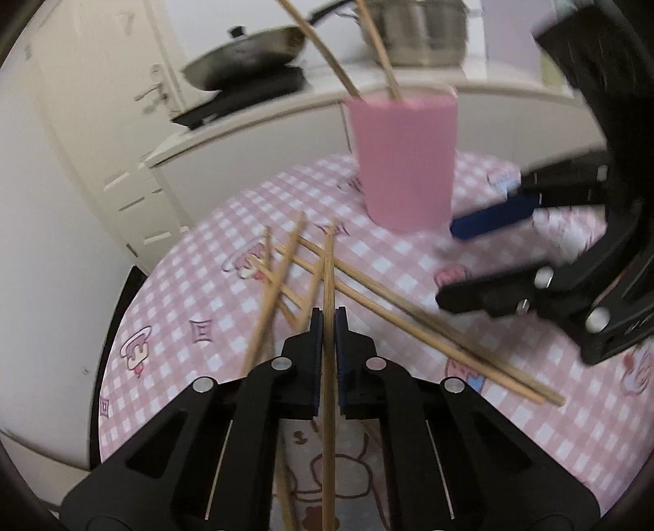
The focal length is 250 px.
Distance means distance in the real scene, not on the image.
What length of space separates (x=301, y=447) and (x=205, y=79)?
615mm

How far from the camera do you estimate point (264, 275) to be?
205 mm

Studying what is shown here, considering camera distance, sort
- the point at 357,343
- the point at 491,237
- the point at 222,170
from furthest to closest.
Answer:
the point at 222,170 → the point at 491,237 → the point at 357,343

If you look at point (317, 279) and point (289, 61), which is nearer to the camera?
point (317, 279)

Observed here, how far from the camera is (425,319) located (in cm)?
14.9

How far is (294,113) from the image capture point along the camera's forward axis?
369mm

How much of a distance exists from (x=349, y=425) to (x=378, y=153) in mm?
170

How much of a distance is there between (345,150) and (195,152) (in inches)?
10.93

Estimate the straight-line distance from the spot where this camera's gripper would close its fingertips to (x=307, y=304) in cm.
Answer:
4.6

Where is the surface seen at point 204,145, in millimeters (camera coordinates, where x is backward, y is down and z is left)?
(-389, -193, 226)

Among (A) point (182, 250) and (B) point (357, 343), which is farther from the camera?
(A) point (182, 250)

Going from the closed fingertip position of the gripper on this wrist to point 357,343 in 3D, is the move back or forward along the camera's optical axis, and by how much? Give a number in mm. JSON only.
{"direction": "back", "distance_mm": 39}

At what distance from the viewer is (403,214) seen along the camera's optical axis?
18.8 cm

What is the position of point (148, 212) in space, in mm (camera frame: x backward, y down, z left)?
(-1044, -201, 929)

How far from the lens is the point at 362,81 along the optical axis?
1.215ft

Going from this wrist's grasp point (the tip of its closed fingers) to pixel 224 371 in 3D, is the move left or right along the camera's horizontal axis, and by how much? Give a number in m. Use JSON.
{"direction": "left", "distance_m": 0.074}

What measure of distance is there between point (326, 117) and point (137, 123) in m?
0.90

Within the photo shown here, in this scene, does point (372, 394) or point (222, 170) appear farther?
point (222, 170)

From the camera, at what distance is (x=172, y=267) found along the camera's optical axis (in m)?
0.24

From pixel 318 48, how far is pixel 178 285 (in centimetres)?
24.0

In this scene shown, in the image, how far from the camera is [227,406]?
62 mm

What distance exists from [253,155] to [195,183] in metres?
0.14

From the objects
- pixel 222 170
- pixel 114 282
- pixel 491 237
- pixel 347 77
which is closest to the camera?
pixel 347 77

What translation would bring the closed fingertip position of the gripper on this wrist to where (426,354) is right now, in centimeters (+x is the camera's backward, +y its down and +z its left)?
(-0.4, 2.7, -5.9)

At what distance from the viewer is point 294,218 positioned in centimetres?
24.6

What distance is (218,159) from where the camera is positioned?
16.27 inches

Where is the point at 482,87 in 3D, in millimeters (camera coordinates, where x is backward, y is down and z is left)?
(-324, -298, -278)
